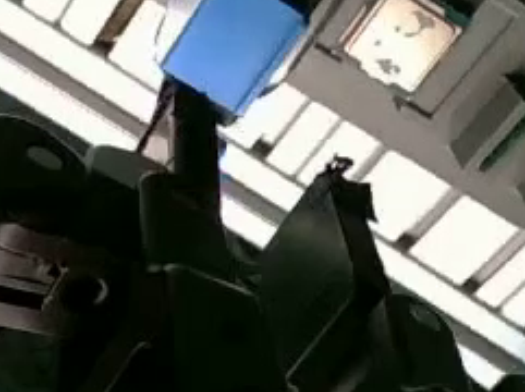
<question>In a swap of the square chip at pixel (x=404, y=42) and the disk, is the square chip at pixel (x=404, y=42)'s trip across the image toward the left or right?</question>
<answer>Left</answer>
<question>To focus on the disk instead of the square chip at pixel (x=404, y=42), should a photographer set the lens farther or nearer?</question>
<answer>Nearer</answer>
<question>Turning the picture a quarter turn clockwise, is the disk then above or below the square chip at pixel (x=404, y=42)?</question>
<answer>Above</answer>
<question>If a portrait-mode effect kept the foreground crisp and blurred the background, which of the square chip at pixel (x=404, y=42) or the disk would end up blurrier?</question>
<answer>The square chip</answer>
